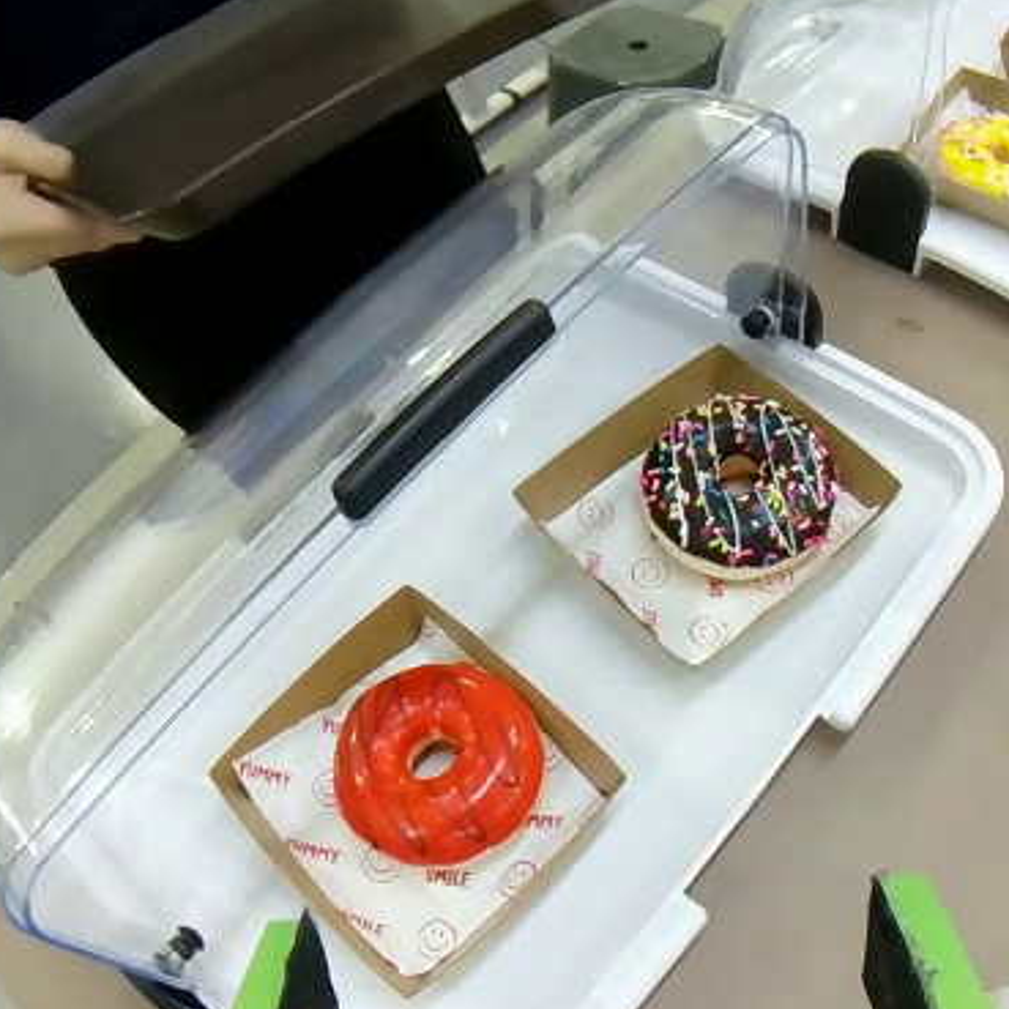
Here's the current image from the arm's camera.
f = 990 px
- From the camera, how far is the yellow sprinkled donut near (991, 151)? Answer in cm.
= 56.5
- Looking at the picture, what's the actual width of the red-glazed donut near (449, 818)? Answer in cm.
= 9.0
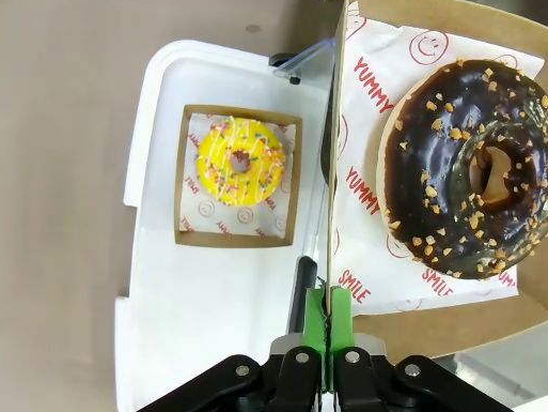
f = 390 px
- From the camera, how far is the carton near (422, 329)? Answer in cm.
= 18.0
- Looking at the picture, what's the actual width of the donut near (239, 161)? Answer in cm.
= 9.2
